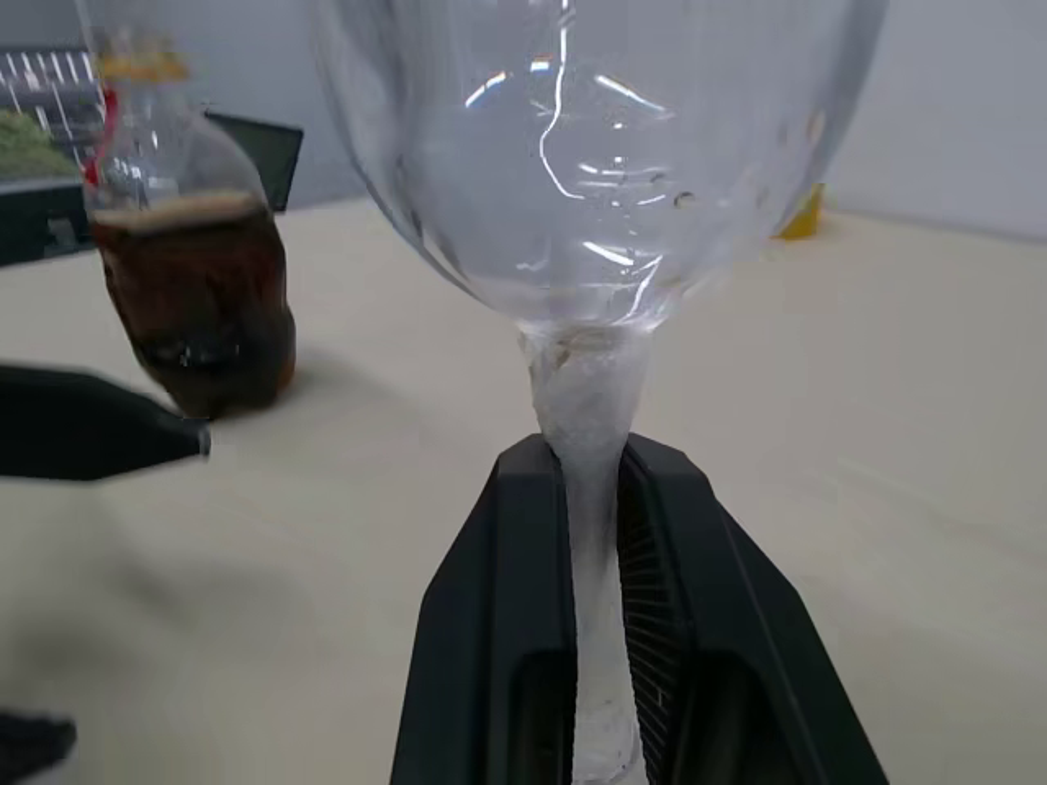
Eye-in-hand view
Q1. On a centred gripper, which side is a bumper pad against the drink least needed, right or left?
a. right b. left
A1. a

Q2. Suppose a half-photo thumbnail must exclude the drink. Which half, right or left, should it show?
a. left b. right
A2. b

